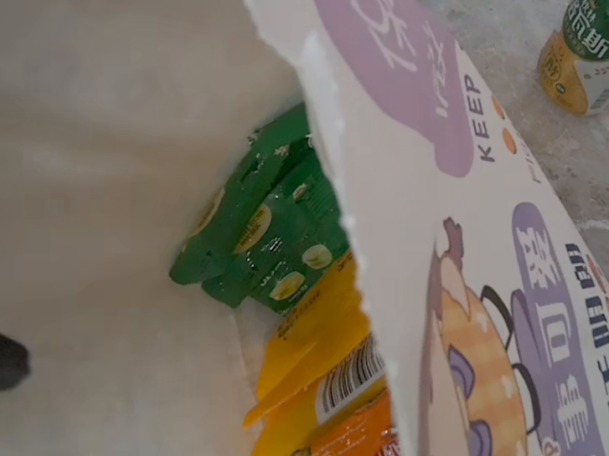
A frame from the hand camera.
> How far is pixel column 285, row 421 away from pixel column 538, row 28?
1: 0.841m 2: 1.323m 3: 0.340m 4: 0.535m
3: 0.340m
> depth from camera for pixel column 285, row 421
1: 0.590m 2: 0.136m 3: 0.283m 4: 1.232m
3: 0.283m
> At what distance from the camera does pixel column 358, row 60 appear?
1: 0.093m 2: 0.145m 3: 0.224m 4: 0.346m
1: 0.093m
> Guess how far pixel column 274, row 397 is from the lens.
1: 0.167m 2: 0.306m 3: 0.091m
2: 0.306m
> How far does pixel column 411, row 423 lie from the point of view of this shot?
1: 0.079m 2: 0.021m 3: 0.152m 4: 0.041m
1: 0.079m
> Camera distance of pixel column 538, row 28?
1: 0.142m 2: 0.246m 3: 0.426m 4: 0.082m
3: 0.426m
